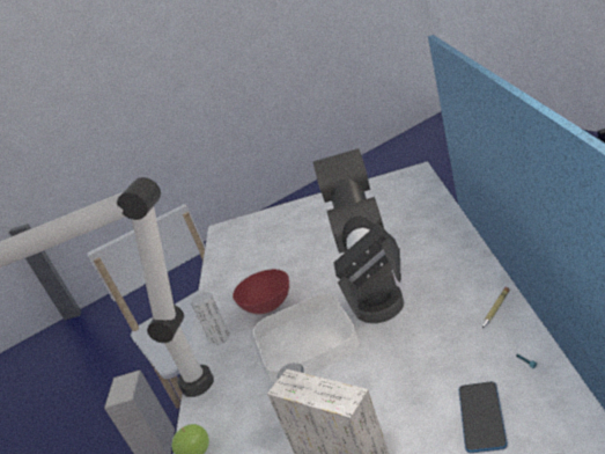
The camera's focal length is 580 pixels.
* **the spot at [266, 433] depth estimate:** 1.19 meters
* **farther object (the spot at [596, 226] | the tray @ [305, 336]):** the tray @ [305, 336]
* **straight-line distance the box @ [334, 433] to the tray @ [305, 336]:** 0.50 meters
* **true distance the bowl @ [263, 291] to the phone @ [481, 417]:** 0.74 meters
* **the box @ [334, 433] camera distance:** 0.92 meters
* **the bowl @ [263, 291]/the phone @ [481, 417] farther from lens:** the bowl
